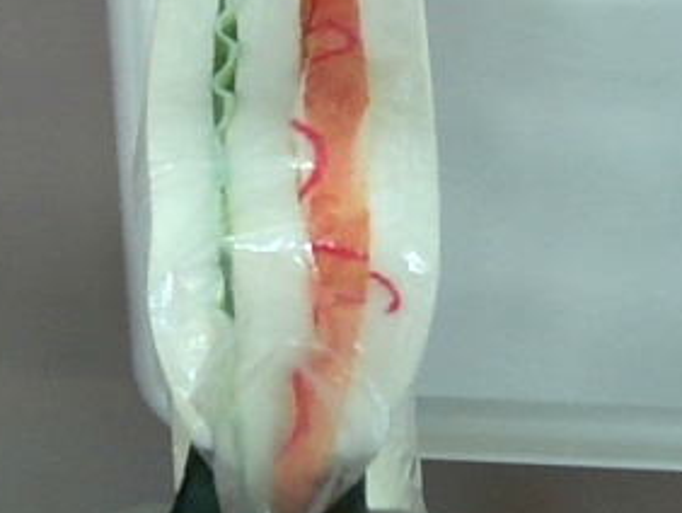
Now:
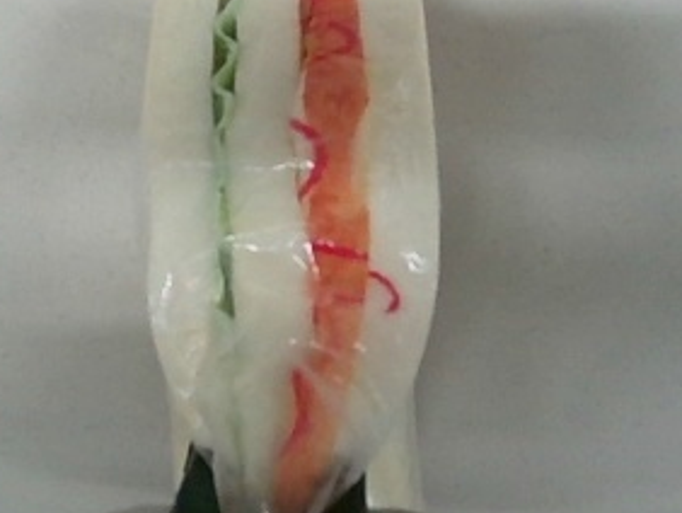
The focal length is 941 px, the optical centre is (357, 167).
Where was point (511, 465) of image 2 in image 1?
out of view
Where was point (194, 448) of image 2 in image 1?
on the gripper
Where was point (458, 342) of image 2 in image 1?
out of view
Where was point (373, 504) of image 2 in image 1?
on the gripper
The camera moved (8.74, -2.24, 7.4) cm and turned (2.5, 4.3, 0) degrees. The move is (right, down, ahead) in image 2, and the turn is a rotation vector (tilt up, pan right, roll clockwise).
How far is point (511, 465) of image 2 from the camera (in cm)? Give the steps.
In image 1: out of view, so can't triangulate
Depth: about 24.4 cm
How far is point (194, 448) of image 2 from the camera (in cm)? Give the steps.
In image 1: it moves with the camera, so can't triangulate
Depth: about 14.1 cm
